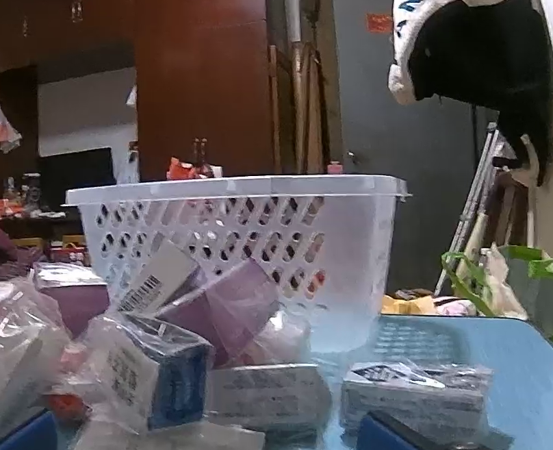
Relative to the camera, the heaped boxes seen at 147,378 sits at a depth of 0.18m.
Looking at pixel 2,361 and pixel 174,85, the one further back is pixel 174,85.
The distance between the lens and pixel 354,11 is 2.77m.
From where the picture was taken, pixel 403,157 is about 2.80m away.
